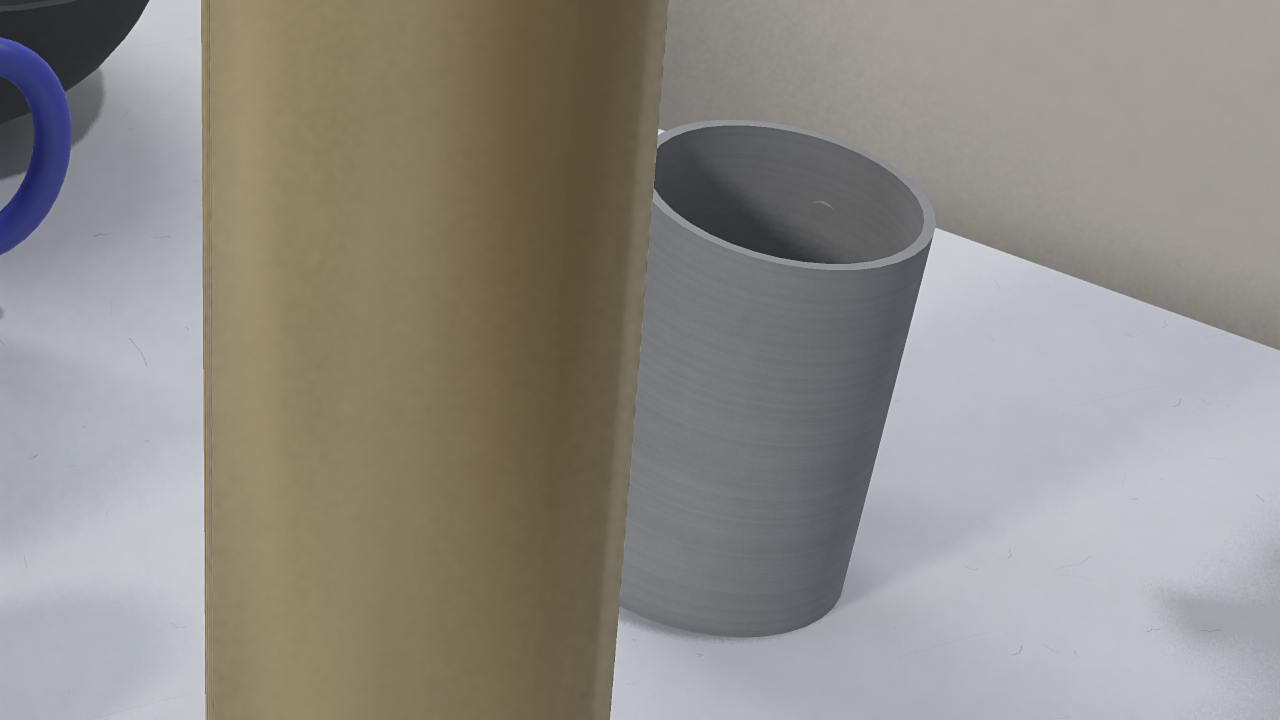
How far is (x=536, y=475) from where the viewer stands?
24.62 inches

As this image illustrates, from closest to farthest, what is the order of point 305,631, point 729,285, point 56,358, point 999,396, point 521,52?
point 521,52 < point 305,631 < point 729,285 < point 56,358 < point 999,396

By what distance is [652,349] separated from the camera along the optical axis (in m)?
1.08

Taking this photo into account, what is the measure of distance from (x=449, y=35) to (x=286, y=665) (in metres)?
0.12

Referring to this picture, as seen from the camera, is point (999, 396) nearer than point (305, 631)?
No

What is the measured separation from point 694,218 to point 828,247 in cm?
3.6

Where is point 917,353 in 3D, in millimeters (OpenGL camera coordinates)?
(80, 2, -1260)

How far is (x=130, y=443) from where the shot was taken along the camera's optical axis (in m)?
1.14

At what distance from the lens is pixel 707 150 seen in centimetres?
111.8

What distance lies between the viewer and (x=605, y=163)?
1.956 ft

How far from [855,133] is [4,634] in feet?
2.03

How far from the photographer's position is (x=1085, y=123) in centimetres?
157.0

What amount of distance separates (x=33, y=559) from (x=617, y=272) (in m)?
0.49

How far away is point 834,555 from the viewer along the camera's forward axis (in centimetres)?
111.7

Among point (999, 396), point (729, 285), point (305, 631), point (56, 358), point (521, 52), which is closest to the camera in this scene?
point (521, 52)

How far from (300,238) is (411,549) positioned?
2.21 inches

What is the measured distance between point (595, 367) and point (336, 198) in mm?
53

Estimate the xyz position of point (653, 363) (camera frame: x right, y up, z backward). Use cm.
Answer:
(0.3, -0.1, -108.3)

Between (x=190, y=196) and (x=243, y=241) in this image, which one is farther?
(x=190, y=196)

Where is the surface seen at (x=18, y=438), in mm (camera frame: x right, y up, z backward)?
(-160, -20, -1128)

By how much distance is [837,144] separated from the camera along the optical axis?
112.0cm

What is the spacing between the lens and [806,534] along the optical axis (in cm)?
110.3

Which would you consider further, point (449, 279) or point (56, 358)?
point (56, 358)
